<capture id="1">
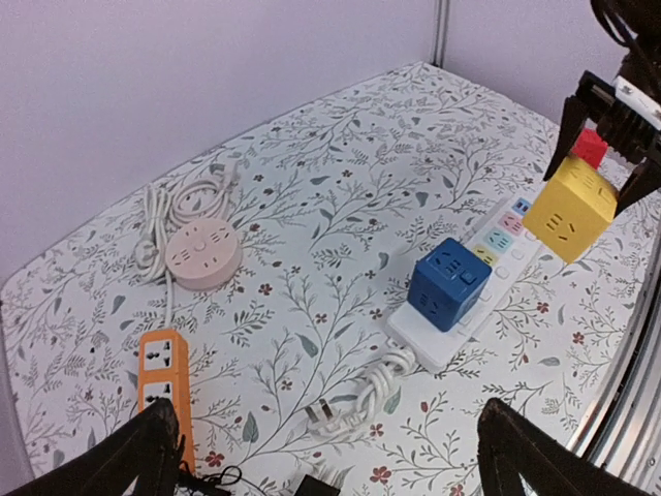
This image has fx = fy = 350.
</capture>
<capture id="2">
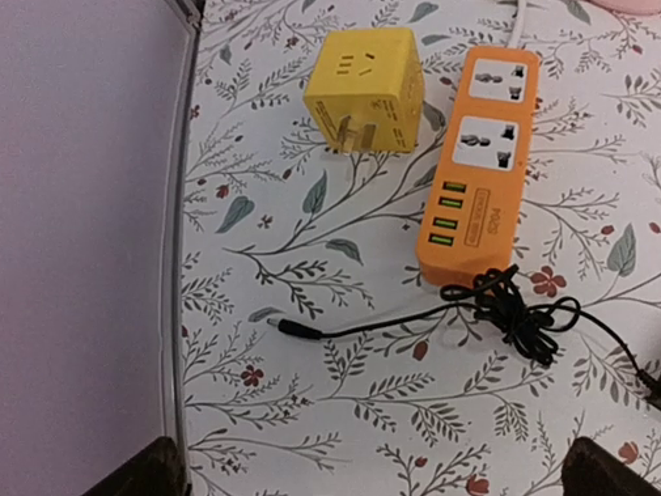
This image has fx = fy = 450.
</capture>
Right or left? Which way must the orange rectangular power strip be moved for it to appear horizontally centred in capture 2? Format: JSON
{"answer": "left"}
